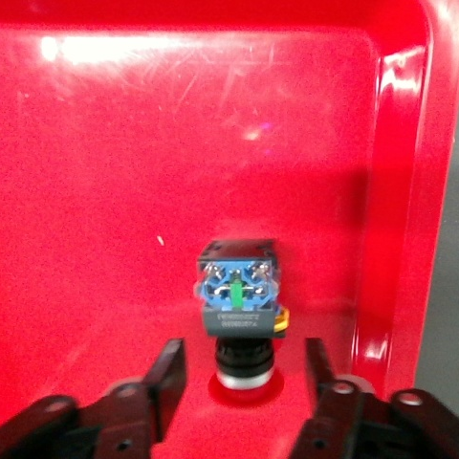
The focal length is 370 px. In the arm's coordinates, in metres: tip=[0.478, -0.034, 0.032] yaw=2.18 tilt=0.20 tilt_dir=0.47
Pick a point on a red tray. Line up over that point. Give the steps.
Red tray: at (135, 133)
Going straight down, the gripper lands at: (246, 362)
Gap right in the image ≈ -0.049 m
Gap up in the image ≈ 0.104 m
Image right, in the arm's axes = (cos(yaw), sin(yaw)) = (cos(2.18), sin(2.18)) = (-0.572, 0.820)
Image up, in the arm's axes = (-sin(yaw), cos(yaw)) = (-0.820, -0.572)
Move = gap right · image right + gap up · image up = -0.049 · (-0.572, 0.820) + 0.104 · (-0.820, -0.572) = (-0.057, -0.100) m
Target = tip + move = (0.478, -0.034) + (-0.057, -0.100) = (0.421, -0.134) m
Distance to move = √((-0.057)² + (-0.100)²) = 0.115 m
Lined up already (within 0.02 m)? 0.115 ≥ 0.02, so no
